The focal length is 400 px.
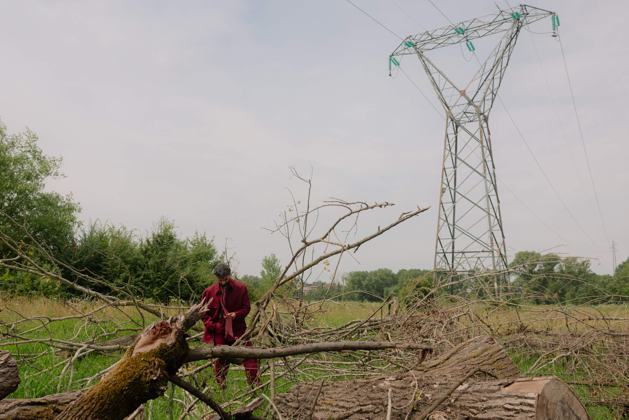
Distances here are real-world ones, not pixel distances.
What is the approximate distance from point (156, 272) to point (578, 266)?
14478 mm

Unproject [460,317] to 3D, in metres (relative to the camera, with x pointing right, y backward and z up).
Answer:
(2.22, -6.26, -1.66)

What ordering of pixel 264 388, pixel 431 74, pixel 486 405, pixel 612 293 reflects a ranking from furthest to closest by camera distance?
pixel 431 74
pixel 612 293
pixel 264 388
pixel 486 405

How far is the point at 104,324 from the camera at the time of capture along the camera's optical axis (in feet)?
20.5

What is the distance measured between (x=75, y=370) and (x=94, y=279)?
117cm

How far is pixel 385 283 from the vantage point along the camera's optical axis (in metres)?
16.9

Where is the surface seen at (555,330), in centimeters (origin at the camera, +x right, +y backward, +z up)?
(343, -590, -173)

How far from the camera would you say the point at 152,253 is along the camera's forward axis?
1647cm

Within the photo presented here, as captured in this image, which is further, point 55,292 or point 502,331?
point 55,292

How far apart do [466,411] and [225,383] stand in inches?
80.0

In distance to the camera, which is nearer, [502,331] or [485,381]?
[485,381]

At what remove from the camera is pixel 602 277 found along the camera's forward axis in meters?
6.76

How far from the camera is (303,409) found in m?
2.97

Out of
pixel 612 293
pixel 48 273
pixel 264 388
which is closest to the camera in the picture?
pixel 264 388

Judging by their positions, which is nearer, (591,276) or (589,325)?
(589,325)

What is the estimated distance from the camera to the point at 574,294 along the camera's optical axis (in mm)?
6033

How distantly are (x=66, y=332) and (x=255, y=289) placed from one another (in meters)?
10.8

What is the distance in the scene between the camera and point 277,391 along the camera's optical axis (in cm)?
419

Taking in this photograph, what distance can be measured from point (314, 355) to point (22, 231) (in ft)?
81.2

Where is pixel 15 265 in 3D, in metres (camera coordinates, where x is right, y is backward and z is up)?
(-3.67, -4.77, -0.68)

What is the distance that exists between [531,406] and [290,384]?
2.53m

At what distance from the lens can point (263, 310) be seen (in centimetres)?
345

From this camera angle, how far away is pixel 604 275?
723cm
